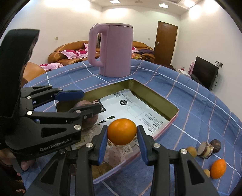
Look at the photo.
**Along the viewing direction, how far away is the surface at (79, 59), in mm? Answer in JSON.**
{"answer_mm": 1735}

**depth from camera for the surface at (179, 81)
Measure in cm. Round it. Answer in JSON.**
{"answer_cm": 29}

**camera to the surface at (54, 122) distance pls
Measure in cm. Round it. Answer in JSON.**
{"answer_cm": 8}

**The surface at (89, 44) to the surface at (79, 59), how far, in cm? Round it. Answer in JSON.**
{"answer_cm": 190}

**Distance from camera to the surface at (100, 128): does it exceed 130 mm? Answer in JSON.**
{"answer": true}

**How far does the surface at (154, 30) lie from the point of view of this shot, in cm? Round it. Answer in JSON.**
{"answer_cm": 287}

